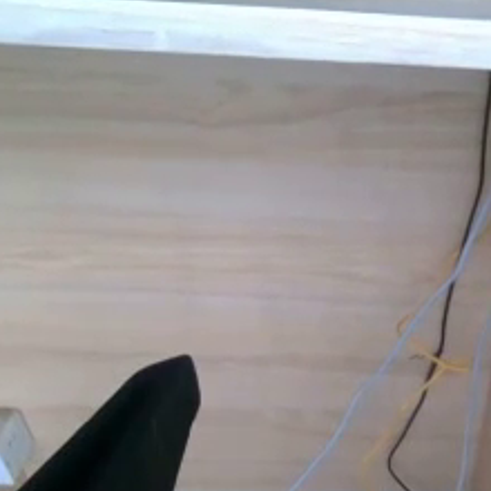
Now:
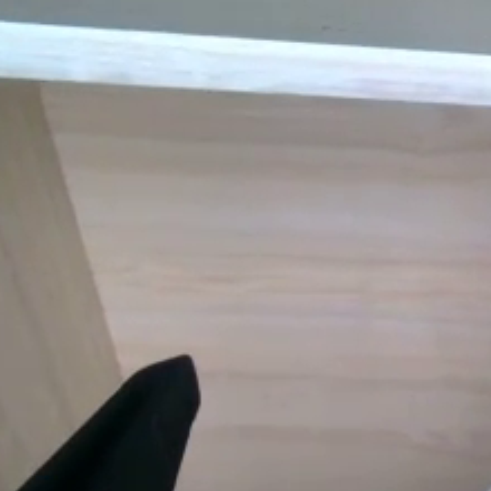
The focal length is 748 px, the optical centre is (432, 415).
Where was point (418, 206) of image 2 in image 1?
[215, 179]
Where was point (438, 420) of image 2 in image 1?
[287, 398]
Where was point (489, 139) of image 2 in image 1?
[270, 110]
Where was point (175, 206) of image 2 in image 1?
out of view
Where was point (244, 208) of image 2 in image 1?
[44, 182]
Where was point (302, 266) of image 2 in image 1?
[115, 241]
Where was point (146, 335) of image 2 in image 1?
out of view
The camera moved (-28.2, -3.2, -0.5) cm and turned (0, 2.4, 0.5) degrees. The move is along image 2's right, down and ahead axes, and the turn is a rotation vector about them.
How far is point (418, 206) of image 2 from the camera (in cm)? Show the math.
Same point in image 1: (215, 179)
Lens distortion: small
Without the rotation = (215, 179) rotated by (0, -2.4, -0.5) degrees = (179, 178)
Parallax in x = 179 - 418 = -239 px
Pixels from centre = 179 - 432 = -253 px
Depth = (focal length × move right - pixels from centre × move ahead) / parallax = (748 × (-28.2) - (-253) × (-0.5)) / (-239) = (-21093.6 - 126.5) / (-239) = -21220.1 / (-239) = 88.8 cm
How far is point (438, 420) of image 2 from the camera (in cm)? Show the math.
Same point in image 1: (287, 398)
Lens distortion: small
Without the rotation = (287, 398) rotated by (0, -2.4, -0.5) degrees = (254, 399)
Parallax in x = 254 - 438 = -184 px
Pixels from centre = 254 - 432 = -178 px
Depth = (focal length × move right - pixels from centre × move ahead) / parallax = (748 × (-28.2) - (-178) × (-0.5)) / (-184) = (-21093.6 - 89) / (-184) = -21182.6 / (-184) = 115.1 cm
